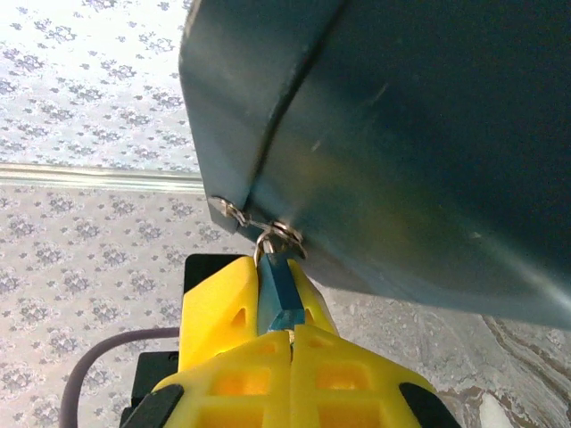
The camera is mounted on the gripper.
Query: Tell me whether the spot at pixel (22,271) is closer to the camera than the spot at pixel (82,37). Answer yes or no.
Result: no
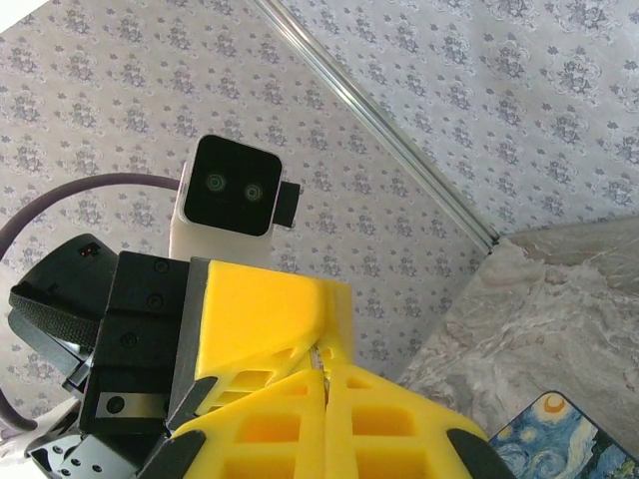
Query: Tell me whether the spot at pixel (265,304) is closer to the camera than the spot at pixel (237,224). Answer yes or no.
Result: yes
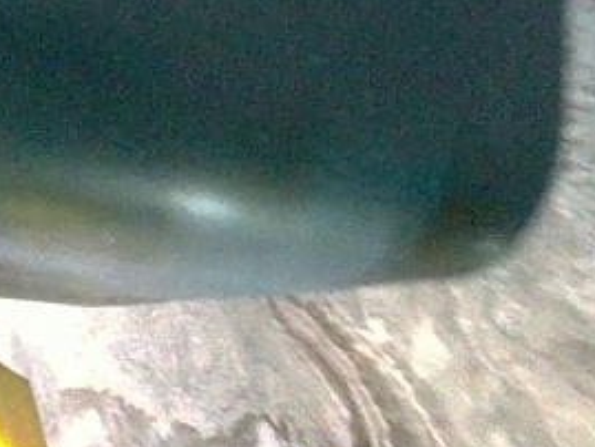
Query: Tell me whether the spot at pixel (253,439) is closer to the camera than the spot at pixel (29,430). Answer yes or no.
Result: no
